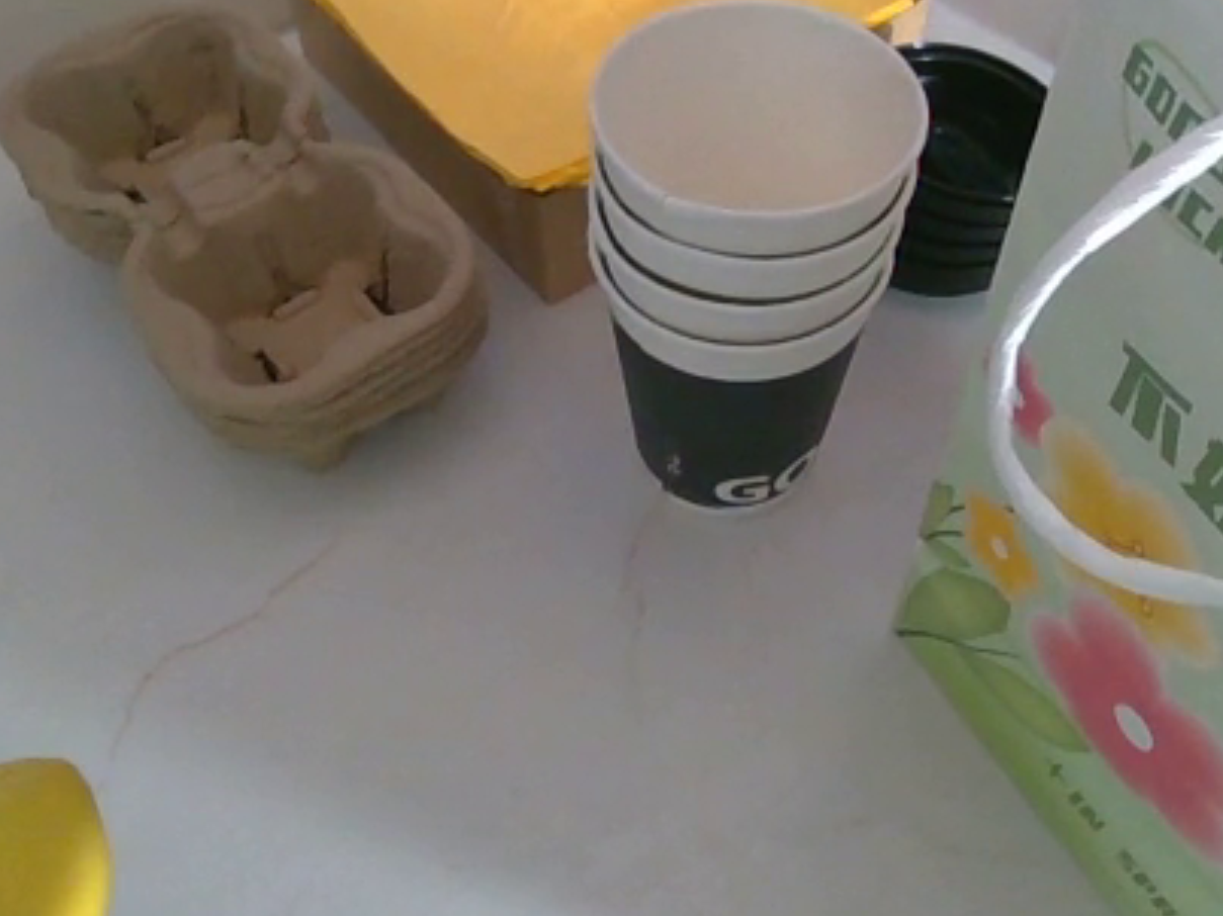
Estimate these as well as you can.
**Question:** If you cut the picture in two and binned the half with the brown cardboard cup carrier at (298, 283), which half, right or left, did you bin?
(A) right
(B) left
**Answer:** (B) left

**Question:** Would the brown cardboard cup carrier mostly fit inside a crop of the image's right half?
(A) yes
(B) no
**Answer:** (B) no

